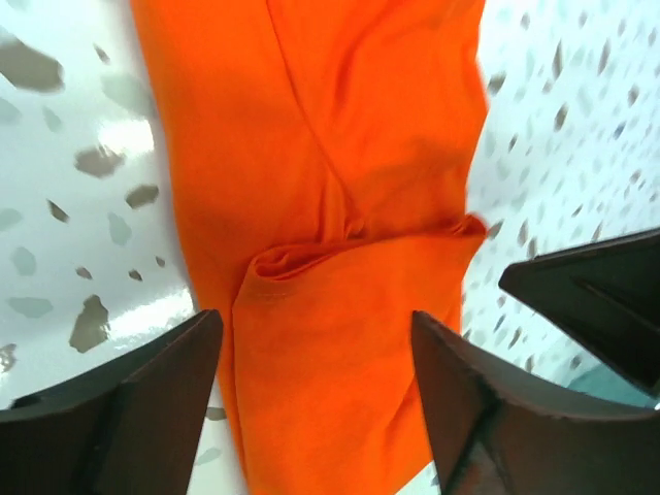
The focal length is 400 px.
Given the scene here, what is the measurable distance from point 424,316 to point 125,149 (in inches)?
5.37

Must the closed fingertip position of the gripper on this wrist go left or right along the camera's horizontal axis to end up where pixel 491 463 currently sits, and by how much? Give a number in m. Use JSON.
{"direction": "right", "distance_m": 0.037}

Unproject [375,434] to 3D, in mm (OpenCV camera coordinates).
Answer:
(23, 108, 234)

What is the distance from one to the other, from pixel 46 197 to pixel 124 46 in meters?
0.07

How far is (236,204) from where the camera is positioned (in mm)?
180

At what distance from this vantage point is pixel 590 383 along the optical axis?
450 mm

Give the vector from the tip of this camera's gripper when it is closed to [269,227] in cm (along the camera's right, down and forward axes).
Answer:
(-2.4, -3.6, 4.5)

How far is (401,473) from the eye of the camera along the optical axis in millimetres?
259

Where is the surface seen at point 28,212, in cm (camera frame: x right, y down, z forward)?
(-11.8, -1.4, 15.2)

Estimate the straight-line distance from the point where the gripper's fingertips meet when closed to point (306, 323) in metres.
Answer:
0.06

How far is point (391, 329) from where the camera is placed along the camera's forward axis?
0.24 m

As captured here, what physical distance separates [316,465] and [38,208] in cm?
17.8

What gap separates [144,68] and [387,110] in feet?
0.38

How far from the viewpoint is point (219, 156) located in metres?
0.17

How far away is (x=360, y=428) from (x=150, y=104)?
196 mm

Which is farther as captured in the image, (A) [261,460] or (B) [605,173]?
(B) [605,173]

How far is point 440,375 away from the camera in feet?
0.35

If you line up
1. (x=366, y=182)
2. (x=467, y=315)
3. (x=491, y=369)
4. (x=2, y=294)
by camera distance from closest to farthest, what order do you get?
(x=491, y=369) < (x=2, y=294) < (x=366, y=182) < (x=467, y=315)

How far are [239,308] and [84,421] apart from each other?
0.405 feet

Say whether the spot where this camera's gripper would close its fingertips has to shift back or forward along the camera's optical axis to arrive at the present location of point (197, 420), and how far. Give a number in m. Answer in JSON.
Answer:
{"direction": "back", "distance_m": 0.028}

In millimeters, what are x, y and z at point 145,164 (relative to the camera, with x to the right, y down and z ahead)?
(-81, -37, 170)

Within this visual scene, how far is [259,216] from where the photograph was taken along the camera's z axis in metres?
0.19

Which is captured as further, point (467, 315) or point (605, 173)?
point (605, 173)

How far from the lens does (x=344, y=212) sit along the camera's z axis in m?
0.22

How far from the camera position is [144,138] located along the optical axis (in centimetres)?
16.8

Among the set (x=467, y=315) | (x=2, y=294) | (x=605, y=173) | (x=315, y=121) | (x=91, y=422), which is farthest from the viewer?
(x=605, y=173)
